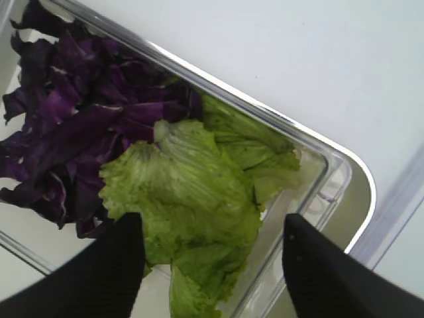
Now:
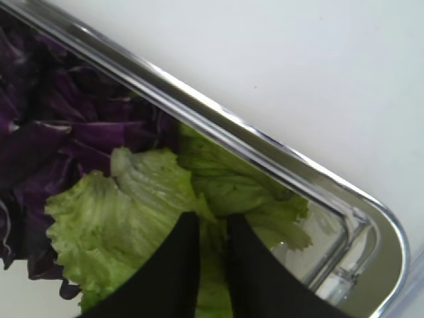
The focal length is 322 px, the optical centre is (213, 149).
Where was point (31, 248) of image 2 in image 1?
[80, 212]
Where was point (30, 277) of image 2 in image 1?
[78, 236]
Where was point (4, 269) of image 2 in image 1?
[59, 229]
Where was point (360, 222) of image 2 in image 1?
[337, 159]
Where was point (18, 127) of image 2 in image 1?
[78, 111]
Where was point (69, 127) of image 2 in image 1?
[121, 107]
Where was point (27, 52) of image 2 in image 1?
[94, 51]
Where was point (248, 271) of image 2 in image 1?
on the gripper
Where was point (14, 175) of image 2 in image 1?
[70, 150]
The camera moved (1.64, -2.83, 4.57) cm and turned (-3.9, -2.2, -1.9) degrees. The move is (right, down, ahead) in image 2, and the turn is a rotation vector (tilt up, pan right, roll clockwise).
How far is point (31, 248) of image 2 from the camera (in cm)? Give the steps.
Same point in image 1: (80, 212)
Lens distortion: small
With the camera's turn undone = (80, 212) rotated by (3.9, 2.2, 1.9) degrees = (94, 185)
Parallax in x = 94 - 31 = 63 px
Pixels from centre = 94 - 213 = -119 px
Depth = (focal length * move right - pixels from centre * move ahead) / parallax = (322 * 1.64 - (-119) * 4.57) / 63 = (528.08 - (-543.83)) / 63 = 1071.91 / 63 = 17.0 cm
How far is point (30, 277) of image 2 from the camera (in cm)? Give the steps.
Same point in image 1: (78, 236)
Lens distortion: small
With the camera's turn undone = (78, 236) rotated by (3.9, 2.2, 1.9) degrees = (92, 208)
Parallax in y = 208 - 277 = -69 px
Pixels from centre = 208 - 149 = 59 px
Depth = (focal length * move down - pixels from centre * move ahead) / parallax = (322 * (-2.83) - 59 * 4.57) / (-69) = (-911.26 - 269.63) / (-69) = -1180.89 / (-69) = 17.1 cm
